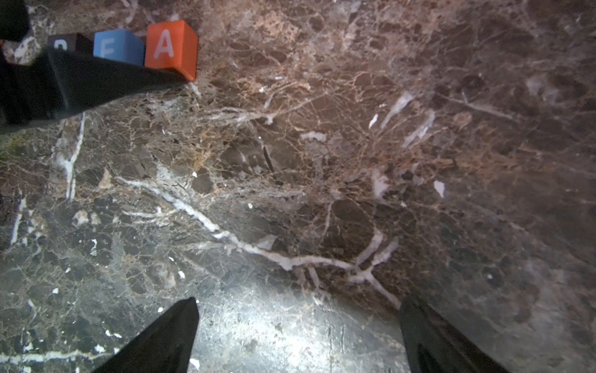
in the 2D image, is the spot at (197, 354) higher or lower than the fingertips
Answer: Lower
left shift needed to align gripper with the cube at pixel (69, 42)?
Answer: Yep
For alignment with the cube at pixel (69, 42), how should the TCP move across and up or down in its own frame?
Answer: 17.1 cm to the left, then 11.2 cm up
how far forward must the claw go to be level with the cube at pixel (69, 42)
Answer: 12.3 cm
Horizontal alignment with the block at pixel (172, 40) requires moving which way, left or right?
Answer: Left
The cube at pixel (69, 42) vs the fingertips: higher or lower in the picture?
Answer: Higher
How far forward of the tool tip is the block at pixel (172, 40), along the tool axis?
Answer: 10.1 cm
